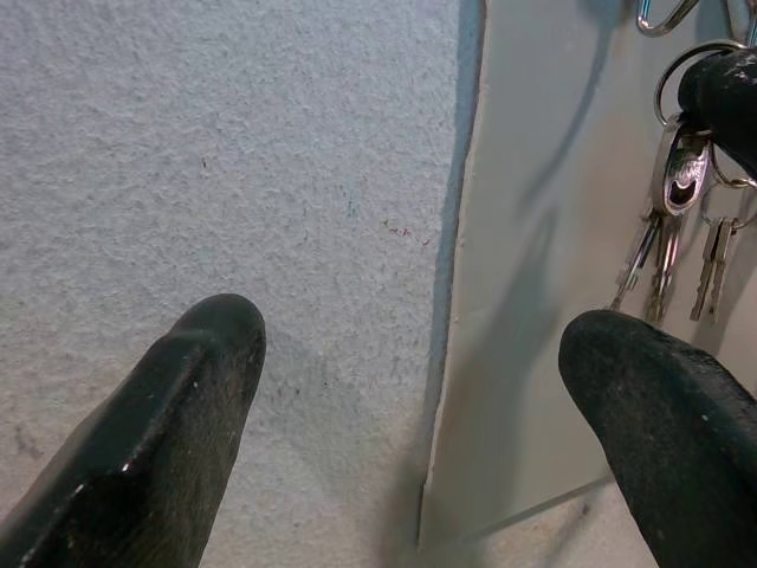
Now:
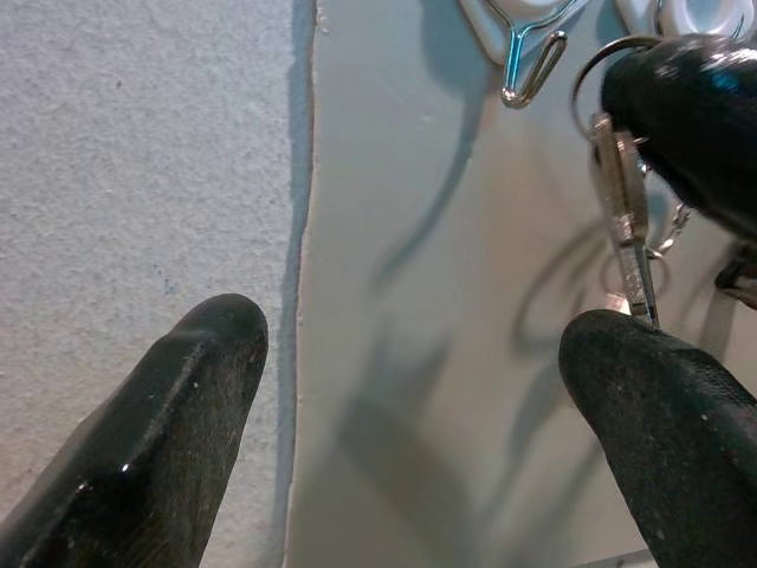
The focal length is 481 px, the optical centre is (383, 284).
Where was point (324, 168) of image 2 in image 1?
[487, 91]
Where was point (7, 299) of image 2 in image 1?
[209, 222]
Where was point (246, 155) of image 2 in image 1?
[423, 75]
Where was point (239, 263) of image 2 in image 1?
[411, 185]
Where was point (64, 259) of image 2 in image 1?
[262, 179]
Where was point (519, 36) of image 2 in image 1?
out of view
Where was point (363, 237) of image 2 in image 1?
[512, 161]
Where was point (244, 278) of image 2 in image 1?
[414, 201]
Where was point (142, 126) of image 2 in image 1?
[338, 38]
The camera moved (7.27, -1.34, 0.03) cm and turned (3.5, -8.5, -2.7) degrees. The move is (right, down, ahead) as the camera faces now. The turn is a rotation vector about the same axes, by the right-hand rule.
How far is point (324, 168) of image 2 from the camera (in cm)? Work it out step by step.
Match in image 1: (487, 91)
Lens distortion: small
With the camera's turn undone = (487, 91) rotated by (-3.5, 8.5, 2.7) degrees = (570, 123)
Parallax in x = 570 − 324 = 246 px
Pixels from centre = 570 − 383 = 187 px
Depth = (focal length × move right − pixels from centre × move ahead) ÷ parallax = (481 × 7.27 − 187 × 0.03) ÷ 246 = (3496.87 − 5.61) ÷ 246 = 3491.26 ÷ 246 = 14.2 cm
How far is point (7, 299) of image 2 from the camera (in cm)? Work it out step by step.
Match in image 1: (209, 222)
Lens distortion: small
With the camera's turn undone = (209, 222) rotated by (-3.5, 8.5, 2.7) degrees = (289, 248)
Parallax in x = 289 − 7 = 282 px
Pixels from centre = 289 − 383 = -94 px
Depth = (focal length × move right − pixels from centre × move ahead) ÷ parallax = (481 × 7.27 − (-94) × 0.03) ÷ 282 = (3496.87 − (-2.82)) ÷ 282 = 3499.69 ÷ 282 = 12.4 cm
